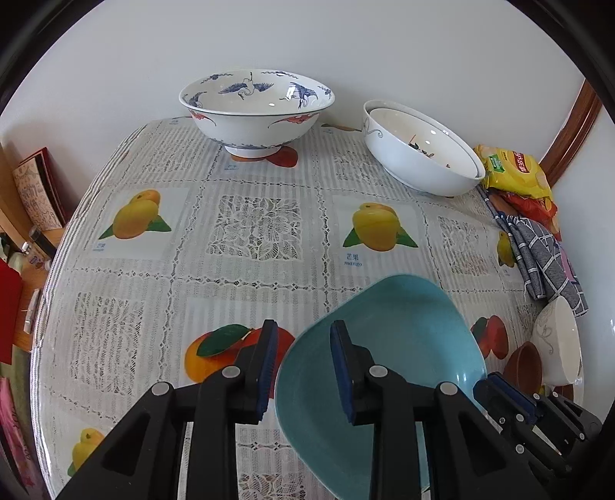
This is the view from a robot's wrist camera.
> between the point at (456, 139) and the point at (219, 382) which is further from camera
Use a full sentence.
Checking the point at (456, 139) against the point at (219, 382), the farther from the camera turns out to be the point at (456, 139).
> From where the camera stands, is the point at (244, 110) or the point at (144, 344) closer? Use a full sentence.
Between the point at (244, 110) and the point at (144, 344), the one closer to the camera is the point at (144, 344).
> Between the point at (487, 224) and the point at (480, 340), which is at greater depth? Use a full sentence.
Checking the point at (487, 224) against the point at (480, 340), the farther from the camera turns out to be the point at (487, 224).
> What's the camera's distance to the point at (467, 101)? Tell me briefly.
The depth of the point at (467, 101) is 0.29 m.
